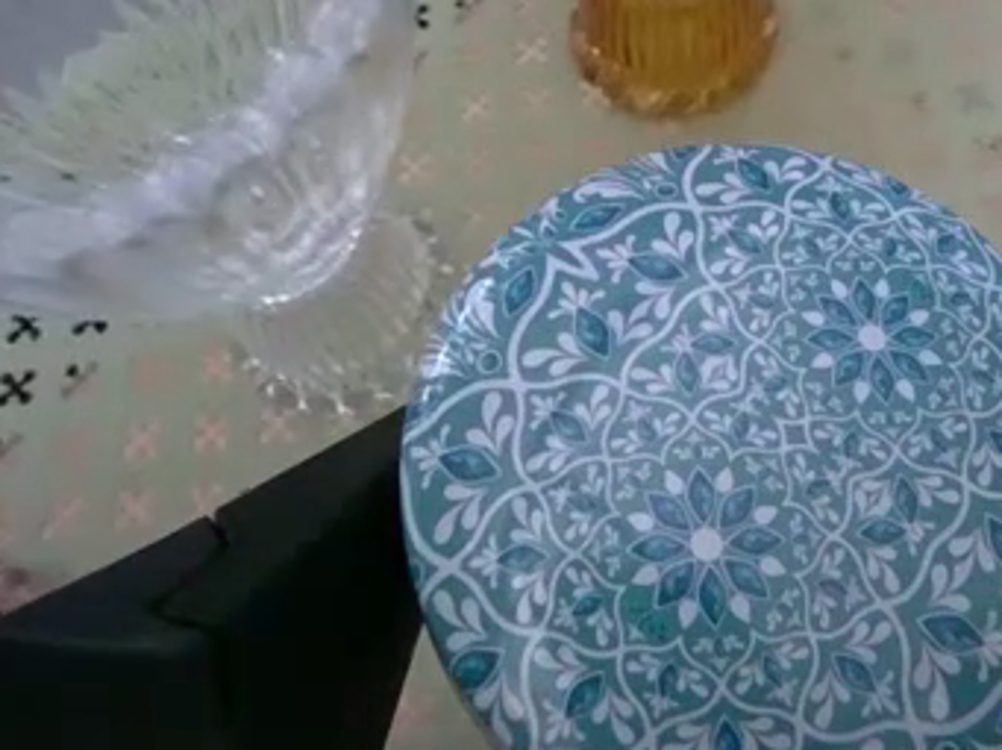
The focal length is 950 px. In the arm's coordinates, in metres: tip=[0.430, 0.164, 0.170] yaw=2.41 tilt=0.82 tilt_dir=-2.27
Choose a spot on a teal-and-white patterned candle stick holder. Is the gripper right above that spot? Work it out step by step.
Teal-and-white patterned candle stick holder: pixel (771, 480)
Spot straight below the gripper: (722, 446)
Gap right in the image: about 0.001 m
Gap up in the image: about -0.014 m
Image right, in the arm's axes = (cos(yaw), sin(yaw)) = (cos(2.41), sin(2.41)) = (-0.744, 0.668)
Image up, in the arm's axes = (-sin(yaw), cos(yaw)) = (-0.668, -0.744)
Move = gap right * image right + gap up * image up = 0.001 * (-0.744, 0.668) + (-0.014) * (-0.668, -0.744) = (0.009, 0.011) m
New position = tip + move = (0.430, 0.164) + (0.009, 0.011) = (0.439, 0.175) m
Distance to move = sqrt(0.009^2 + 0.011^2) = 0.014 m
Lined up (within 0.02 m)? 0.014 < 0.02, so yes
